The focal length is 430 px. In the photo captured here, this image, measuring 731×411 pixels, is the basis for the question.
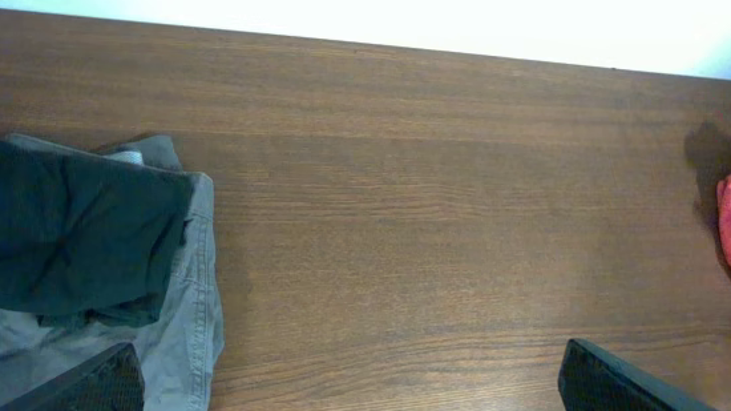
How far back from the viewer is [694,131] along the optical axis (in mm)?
691

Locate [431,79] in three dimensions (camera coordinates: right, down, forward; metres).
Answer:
(0.087, -0.168, 0.579)

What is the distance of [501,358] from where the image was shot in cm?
44.6

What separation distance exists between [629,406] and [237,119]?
1.514ft

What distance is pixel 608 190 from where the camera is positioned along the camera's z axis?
0.59m

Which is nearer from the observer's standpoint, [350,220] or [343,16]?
[350,220]

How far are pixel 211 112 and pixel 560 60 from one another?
1.695ft

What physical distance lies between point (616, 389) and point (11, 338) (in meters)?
0.38

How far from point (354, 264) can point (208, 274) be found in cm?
14.8

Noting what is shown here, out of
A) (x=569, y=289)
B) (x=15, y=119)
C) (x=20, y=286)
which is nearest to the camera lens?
(x=20, y=286)

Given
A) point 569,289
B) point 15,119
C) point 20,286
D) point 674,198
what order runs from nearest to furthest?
point 20,286 < point 15,119 < point 569,289 < point 674,198

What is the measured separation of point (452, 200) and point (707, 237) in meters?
0.39

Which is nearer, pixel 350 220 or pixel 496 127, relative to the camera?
pixel 350 220

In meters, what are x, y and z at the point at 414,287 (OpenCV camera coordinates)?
(0.050, 0.086, 0.452)

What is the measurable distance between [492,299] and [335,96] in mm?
297

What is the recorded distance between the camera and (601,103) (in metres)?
0.66

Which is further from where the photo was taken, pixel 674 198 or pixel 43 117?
pixel 674 198

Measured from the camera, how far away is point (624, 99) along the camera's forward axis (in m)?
0.68

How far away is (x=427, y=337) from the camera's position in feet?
1.42

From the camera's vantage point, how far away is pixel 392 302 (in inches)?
17.26

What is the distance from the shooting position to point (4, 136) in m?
0.40

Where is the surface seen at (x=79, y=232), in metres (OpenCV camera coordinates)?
(-0.208, 0.019, 0.306)

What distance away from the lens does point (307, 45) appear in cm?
54.5
